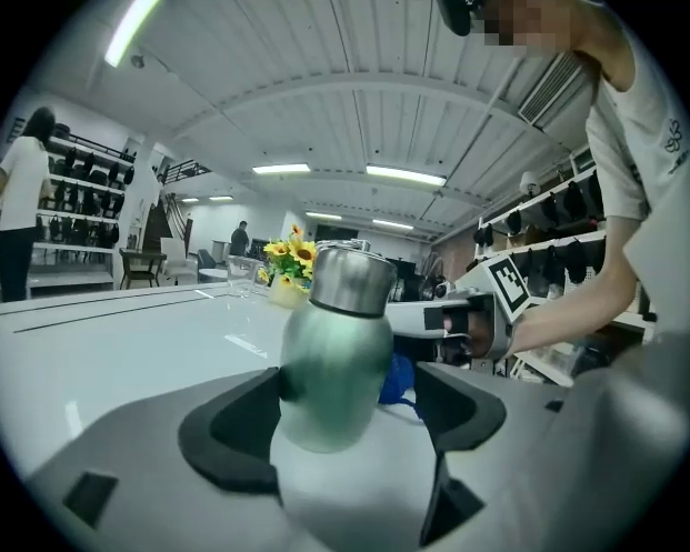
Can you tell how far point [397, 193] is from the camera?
~11.3 ft
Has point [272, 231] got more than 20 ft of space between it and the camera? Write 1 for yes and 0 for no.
0
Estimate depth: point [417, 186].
~8.9 ft
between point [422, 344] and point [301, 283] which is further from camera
Point [301, 283]
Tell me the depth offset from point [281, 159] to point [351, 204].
~5.5 ft
